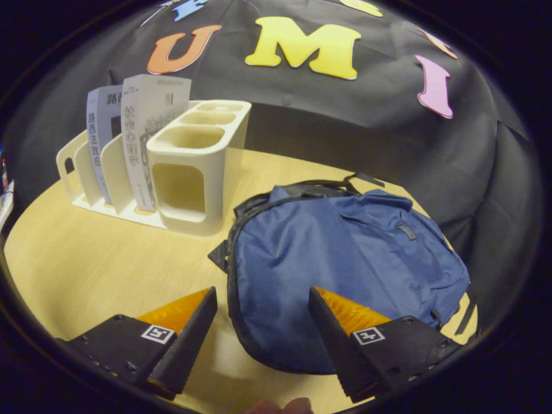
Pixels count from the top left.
**Question:** what depth is the blue schoolbag at (339, 259) at
[centimetres]
**Answer:** 23.1

**Question:** Checking: how far is the spot at pixel (111, 228) from my camera right now? [centimetres]
**Answer:** 26.4

**Question:** please estimate depth for the spot at pixel (324, 231)
[centimetres]
**Answer:** 26.8

**Question:** Determine whether the spot at pixel (231, 154) is located at a distance greater than 60 cm from the camera. Write 1 for yes and 0 for no.
**Answer:** 0

**Question:** From the camera, how far is the spot at pixel (157, 286)? [centimetres]
**Answer:** 20.3

